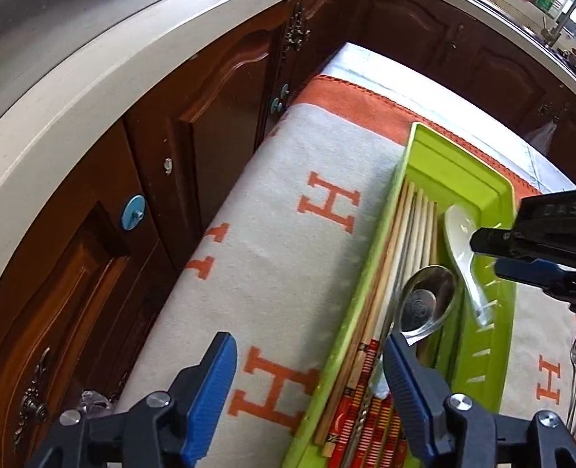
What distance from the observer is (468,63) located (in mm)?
728

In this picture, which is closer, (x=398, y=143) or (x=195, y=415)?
(x=195, y=415)

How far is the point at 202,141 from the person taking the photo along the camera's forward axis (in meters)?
0.393

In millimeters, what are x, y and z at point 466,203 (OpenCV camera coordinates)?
(181, -34, 285)

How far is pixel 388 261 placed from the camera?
226mm

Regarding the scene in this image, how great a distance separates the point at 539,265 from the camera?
0.159 m

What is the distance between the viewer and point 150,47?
176mm

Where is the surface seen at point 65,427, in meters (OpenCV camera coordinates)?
(-0.062, 0.050, 0.057)

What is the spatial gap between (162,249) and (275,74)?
373 mm

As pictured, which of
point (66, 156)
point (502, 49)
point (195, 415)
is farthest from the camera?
point (502, 49)

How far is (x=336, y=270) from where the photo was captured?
0.734ft

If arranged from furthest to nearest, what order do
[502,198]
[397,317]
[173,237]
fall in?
[173,237] > [502,198] > [397,317]

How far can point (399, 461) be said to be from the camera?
0.511 feet

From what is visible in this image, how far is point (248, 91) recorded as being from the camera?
466 millimetres

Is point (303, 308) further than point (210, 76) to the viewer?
No

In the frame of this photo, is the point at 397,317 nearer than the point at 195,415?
No

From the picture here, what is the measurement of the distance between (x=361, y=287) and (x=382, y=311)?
0.048 meters

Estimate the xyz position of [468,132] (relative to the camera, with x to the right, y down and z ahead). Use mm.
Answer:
(244, -146, 367)

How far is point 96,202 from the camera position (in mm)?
230

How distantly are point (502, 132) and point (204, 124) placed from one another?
1.466ft

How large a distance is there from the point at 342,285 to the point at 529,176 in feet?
1.211

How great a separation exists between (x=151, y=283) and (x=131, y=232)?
12.3 cm

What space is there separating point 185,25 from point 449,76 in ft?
2.908
